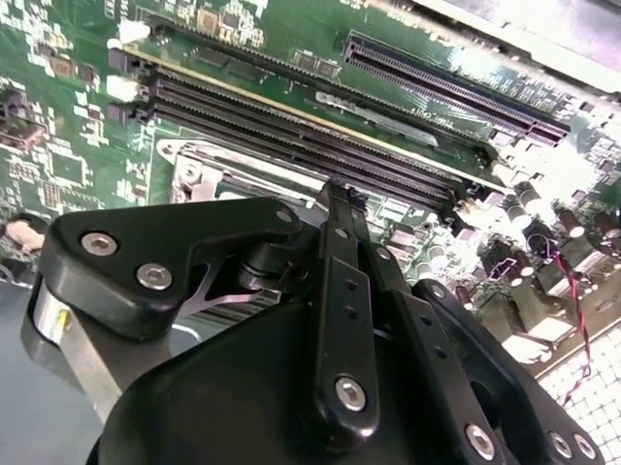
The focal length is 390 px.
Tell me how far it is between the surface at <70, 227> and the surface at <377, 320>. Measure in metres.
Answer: My estimate is 0.073 metres.
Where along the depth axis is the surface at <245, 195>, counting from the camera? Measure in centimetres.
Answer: Roughly 17.5 centimetres from the viewpoint.
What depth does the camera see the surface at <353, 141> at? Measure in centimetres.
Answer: The depth is 16.3 centimetres.
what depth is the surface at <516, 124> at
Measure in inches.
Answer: Roughly 5.6 inches from the viewpoint.
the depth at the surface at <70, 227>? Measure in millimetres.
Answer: Close to 72 millimetres.
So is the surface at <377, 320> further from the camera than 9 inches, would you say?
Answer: No.
